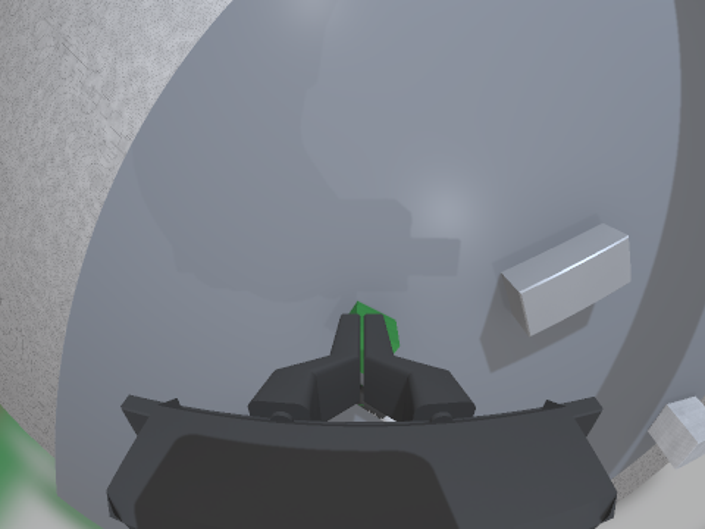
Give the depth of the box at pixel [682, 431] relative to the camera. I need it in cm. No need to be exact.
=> 16 centimetres
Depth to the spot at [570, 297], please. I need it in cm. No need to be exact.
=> 12 centimetres
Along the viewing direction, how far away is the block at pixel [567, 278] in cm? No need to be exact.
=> 12 centimetres
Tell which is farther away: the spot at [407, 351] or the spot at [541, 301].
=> the spot at [407, 351]
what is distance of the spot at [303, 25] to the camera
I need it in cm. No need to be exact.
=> 11 centimetres
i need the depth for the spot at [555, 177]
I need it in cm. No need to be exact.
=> 12 centimetres
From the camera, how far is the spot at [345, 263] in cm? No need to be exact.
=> 14 centimetres
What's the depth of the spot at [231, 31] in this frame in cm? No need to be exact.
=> 11 centimetres
